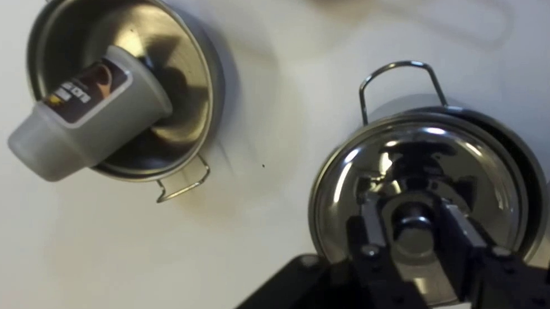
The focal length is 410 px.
### What depth does the camera see the pot at 536,196 at? Give it in inches.
7.2 inches

### Can you estimate how long the grey container at 106,112 is? Give it in inches.
2.9 inches

### So how far away from us is the grey container at 106,112 in this picture? Give it in inches.
7.9 inches

